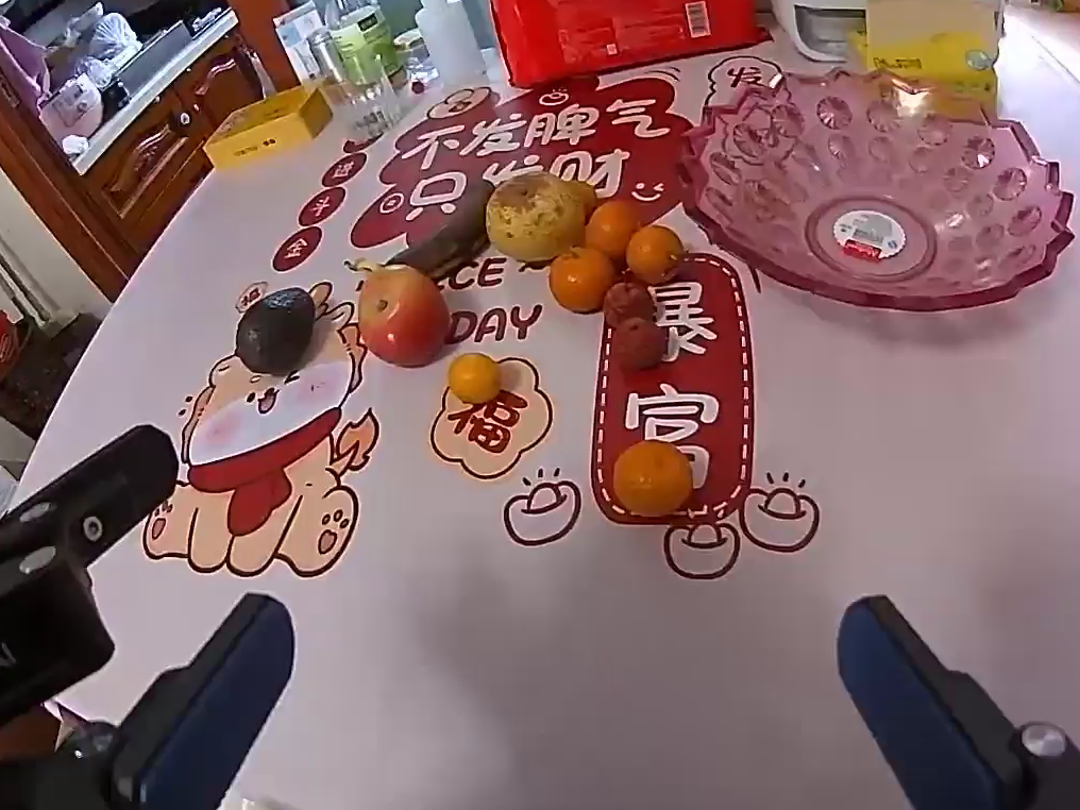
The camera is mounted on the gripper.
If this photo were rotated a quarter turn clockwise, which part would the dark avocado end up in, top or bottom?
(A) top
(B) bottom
A
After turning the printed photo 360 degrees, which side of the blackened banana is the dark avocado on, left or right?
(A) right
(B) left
B
